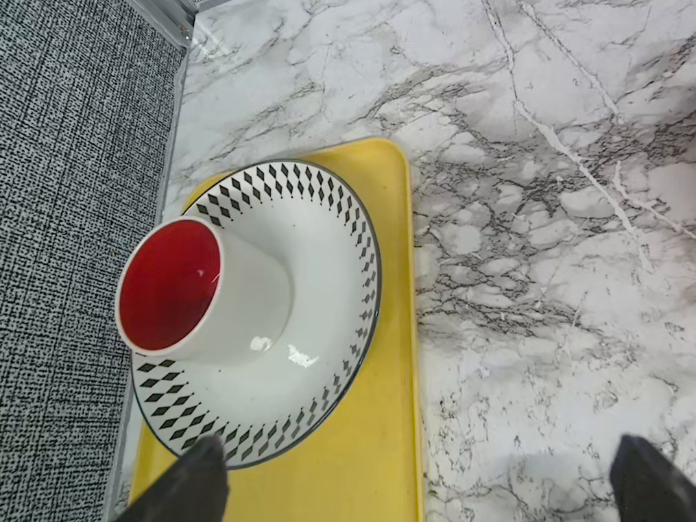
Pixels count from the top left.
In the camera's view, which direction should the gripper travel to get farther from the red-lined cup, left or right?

Right.

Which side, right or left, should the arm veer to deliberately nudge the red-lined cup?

Left.

